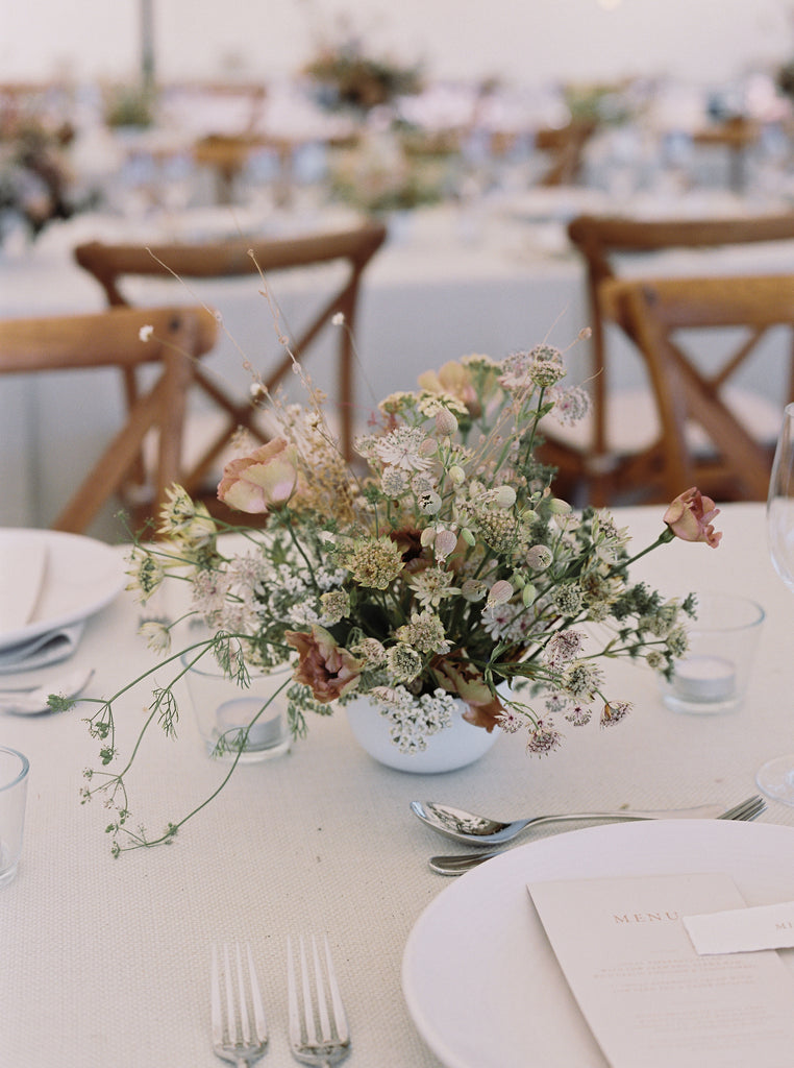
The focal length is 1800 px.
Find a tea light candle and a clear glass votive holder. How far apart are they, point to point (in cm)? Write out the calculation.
Tea light candle: at (245, 715), depth ≈ 103.5 cm
Clear glass votive holder: at (715, 656), depth ≈ 108.2 cm
Gap across the image ≈ 28.1 cm
Depth gap = 108.2 - 103.5 = 4.7 cm
Straight-line distance = √(gap across the image² + depth gap²) = √(28.1² + 4.7²) = 28.5 cm
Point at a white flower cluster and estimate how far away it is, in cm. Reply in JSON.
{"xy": [414, 714], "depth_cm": 93.8}
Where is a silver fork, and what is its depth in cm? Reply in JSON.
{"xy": [476, 858], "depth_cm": 92.9}
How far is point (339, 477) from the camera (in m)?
0.972
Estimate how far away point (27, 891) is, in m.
0.909
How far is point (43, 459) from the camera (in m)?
2.215
